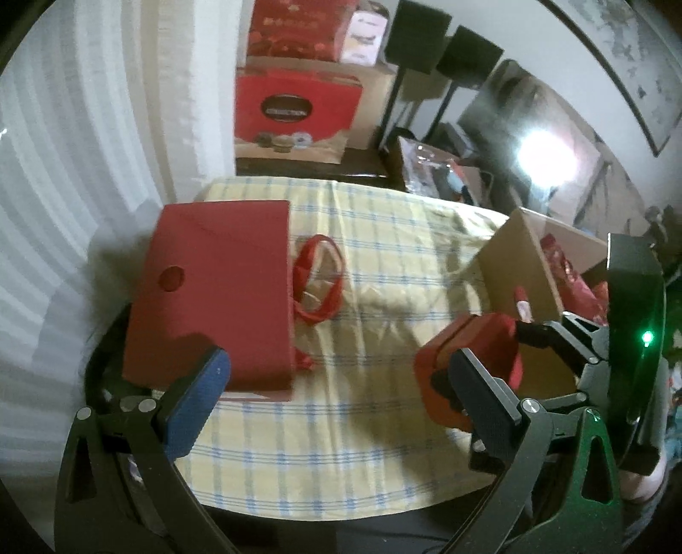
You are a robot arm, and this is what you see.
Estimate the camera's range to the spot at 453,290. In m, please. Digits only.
0.307
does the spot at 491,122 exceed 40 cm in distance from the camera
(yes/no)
Yes
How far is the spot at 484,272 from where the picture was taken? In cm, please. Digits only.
32.9
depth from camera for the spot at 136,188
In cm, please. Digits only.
26.7
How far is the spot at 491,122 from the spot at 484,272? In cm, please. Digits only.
83.2
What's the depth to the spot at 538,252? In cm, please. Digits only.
22.7
